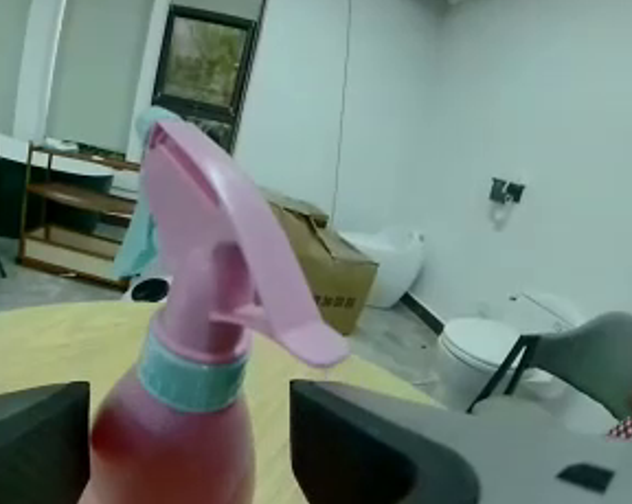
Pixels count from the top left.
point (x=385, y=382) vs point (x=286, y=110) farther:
Point (x=286, y=110).
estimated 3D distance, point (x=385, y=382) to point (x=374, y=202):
2.63 meters.
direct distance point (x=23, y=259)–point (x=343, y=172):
2.36 meters.
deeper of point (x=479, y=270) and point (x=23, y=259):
Point (x=479, y=270).
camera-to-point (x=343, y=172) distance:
2.72 meters.
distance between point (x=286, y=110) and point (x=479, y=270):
1.72 meters.
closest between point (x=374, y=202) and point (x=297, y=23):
Point (x=297, y=23).
